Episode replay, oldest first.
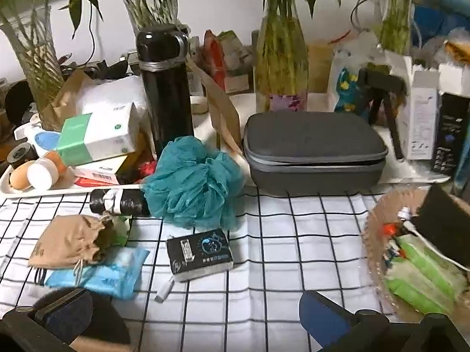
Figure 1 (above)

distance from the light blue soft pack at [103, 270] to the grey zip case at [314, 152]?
around 31.2 cm
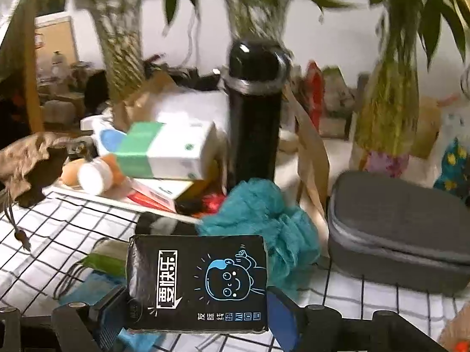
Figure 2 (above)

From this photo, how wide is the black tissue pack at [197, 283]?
around 4.2 cm
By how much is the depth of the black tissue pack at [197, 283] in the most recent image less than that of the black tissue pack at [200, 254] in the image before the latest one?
23.8 cm
